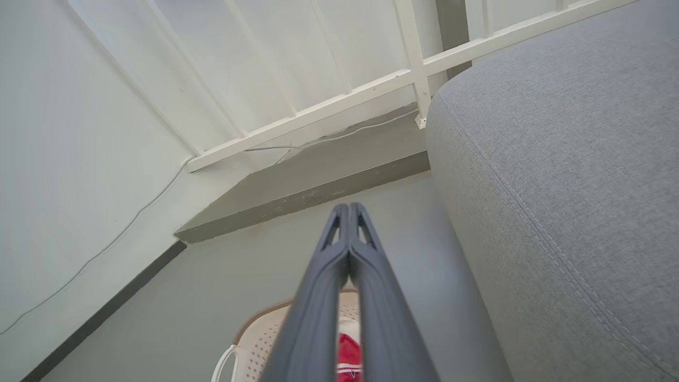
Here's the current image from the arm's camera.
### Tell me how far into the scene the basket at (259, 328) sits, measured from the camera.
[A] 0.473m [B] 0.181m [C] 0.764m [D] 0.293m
[A]

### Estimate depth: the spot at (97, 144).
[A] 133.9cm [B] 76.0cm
[B]

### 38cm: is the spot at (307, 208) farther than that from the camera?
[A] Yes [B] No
[A]

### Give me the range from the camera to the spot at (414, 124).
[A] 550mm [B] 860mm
[B]

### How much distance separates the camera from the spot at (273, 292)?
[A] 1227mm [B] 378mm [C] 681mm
[C]

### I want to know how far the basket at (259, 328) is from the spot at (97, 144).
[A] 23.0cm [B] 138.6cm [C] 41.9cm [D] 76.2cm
[D]

